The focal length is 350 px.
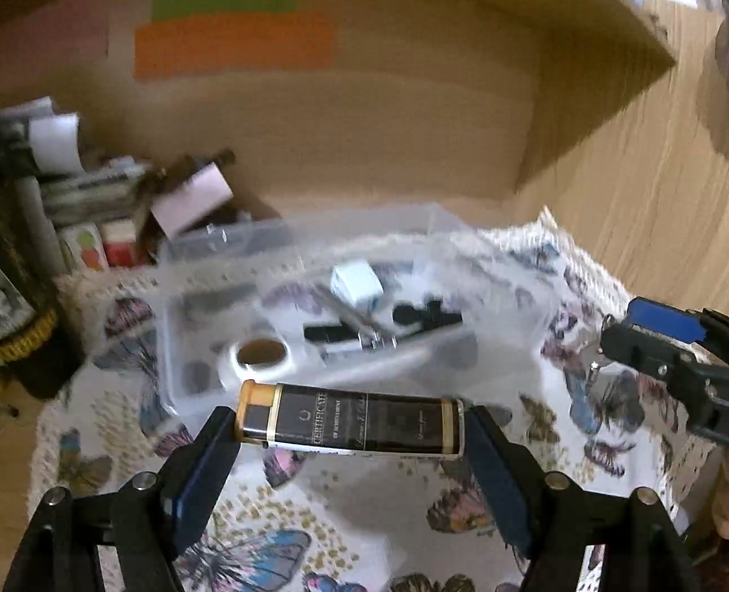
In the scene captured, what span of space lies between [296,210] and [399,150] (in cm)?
14.5

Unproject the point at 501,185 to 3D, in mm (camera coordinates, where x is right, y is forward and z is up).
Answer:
(213, 488, 173)

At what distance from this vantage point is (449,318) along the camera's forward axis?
11.26 inches

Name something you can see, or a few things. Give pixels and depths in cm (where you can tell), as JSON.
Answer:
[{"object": "clear plastic bin", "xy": [295, 273]}, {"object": "small white box", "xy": [356, 285], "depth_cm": 27.3}, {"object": "dark lighter", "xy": [351, 419], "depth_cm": 10.8}]

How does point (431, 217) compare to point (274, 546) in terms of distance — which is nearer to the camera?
point (274, 546)

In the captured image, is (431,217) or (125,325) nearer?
(125,325)

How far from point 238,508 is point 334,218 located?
0.728 ft

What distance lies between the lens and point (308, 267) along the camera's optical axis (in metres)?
0.334

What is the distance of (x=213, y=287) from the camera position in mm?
280

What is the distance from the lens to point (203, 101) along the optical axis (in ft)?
0.902

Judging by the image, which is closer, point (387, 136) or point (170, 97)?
point (170, 97)

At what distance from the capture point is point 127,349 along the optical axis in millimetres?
213

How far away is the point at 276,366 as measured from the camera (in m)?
0.189

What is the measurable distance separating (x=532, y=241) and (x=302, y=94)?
13.92 inches

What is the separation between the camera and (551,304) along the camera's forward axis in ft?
0.722

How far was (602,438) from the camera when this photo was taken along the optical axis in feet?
0.684

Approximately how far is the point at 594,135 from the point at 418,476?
0.448m

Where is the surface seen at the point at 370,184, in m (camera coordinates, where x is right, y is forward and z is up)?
(0.008, 0.410, 0.137)
